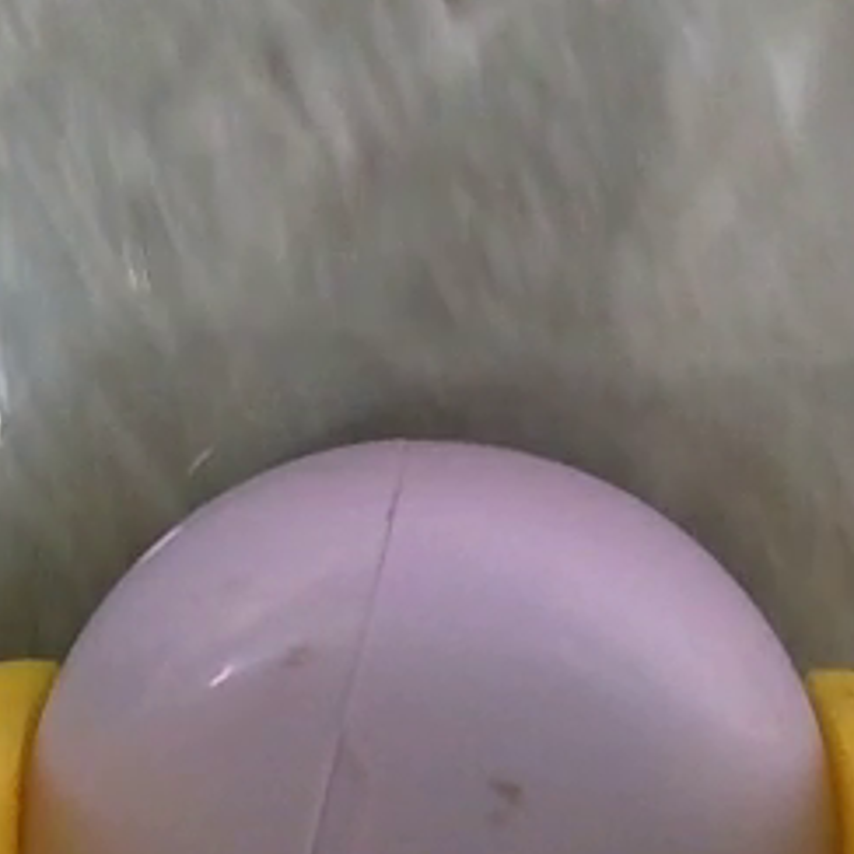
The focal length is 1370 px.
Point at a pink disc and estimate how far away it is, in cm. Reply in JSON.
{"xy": [425, 782], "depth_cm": 7.3}
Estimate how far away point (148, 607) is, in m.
0.08
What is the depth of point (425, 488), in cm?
8.1
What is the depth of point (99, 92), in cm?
9.2
